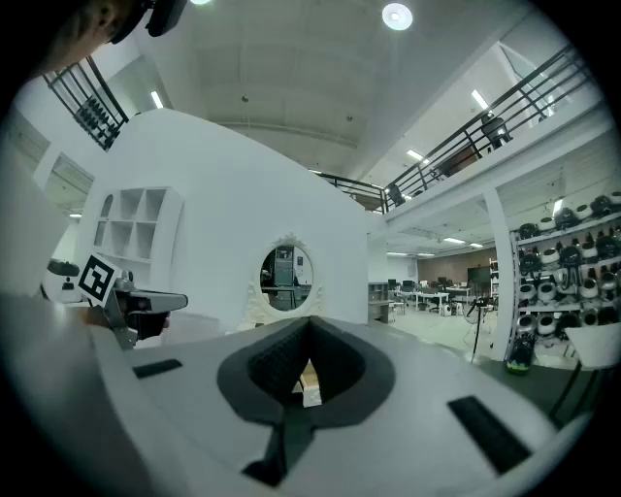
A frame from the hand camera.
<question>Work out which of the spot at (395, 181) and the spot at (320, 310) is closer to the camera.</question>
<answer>The spot at (320, 310)</answer>
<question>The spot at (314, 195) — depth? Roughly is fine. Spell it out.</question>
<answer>Five feet</answer>
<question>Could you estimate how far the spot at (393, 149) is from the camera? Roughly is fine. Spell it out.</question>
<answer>Thirteen feet</answer>
